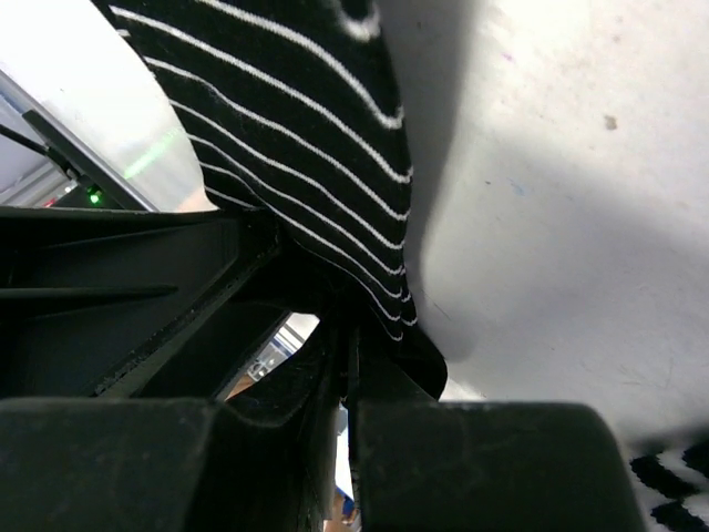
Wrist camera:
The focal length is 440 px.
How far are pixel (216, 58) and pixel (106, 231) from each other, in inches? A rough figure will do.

3 in.

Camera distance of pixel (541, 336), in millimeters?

87 mm.

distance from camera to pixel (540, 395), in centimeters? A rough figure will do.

11 cm.

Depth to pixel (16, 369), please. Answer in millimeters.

107 mm.

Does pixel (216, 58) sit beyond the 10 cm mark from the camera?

No.

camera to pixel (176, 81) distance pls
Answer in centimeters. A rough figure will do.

9 cm.

